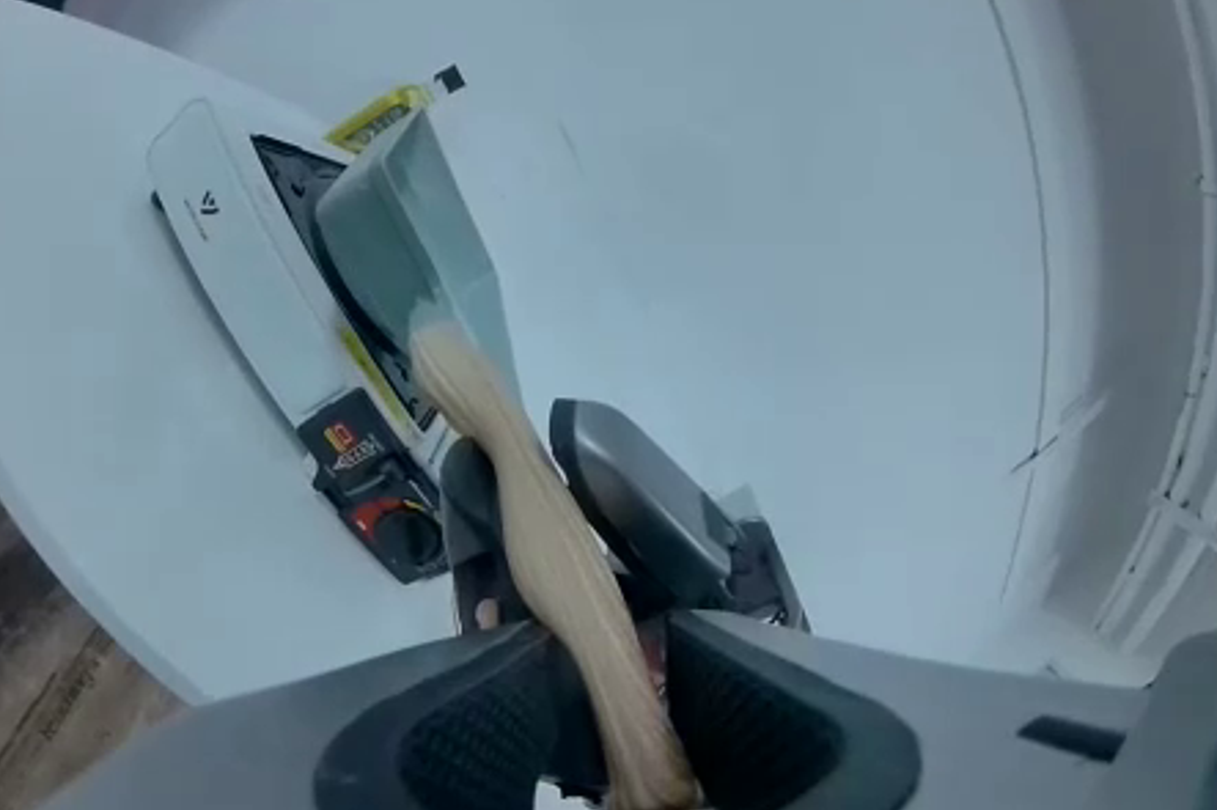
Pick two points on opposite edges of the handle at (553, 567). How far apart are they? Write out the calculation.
True size ≈ 2.3 cm
Endpoints: (517, 584), (597, 548)
Apparent size = √((597 - 517)² + (584 - 548)²) = 88 px
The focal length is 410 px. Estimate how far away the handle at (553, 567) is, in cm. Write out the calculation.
Distance from the camera = focal length × true size / apparent size = 410 × 2.3 / 88 = 10.7 cm
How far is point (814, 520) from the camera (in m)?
0.969
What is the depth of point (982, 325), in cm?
82.5
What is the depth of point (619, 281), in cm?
69.3
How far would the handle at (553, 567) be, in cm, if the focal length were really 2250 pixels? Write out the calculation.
Distance from the camera = focal length × true size / apparent size = 2250 × 2.3 / 88 = 58.8 cm
